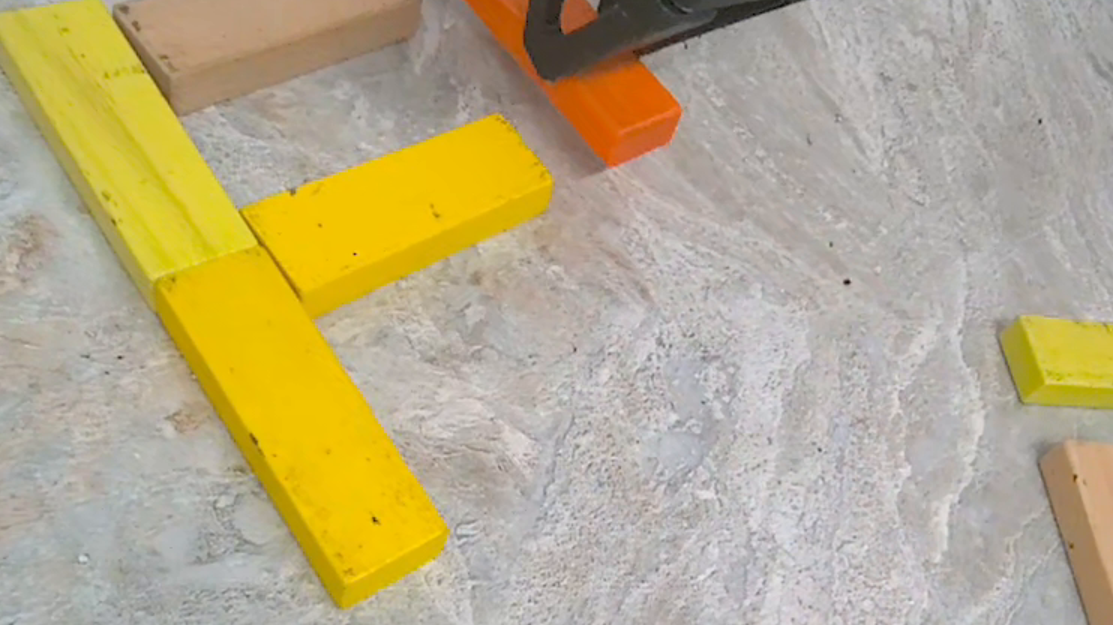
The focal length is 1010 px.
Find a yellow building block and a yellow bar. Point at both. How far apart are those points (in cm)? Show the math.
Yellow building block: pixel (369, 224), depth ≈ 28.1 cm
Yellow bar: pixel (129, 155), depth ≈ 26.4 cm
Difference in the image plane ≈ 5.9 cm
Depth difference = 28.1 - 26.4 = 1.7 cm
Total distance = √(difference in the image plane² + depth difference²) = √(5.9² + 1.7²) = 6.1 cm
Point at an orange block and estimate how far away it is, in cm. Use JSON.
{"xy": [618, 105], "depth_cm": 32.6}
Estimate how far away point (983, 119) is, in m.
0.44
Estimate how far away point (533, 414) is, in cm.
28.7
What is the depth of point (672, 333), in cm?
31.8
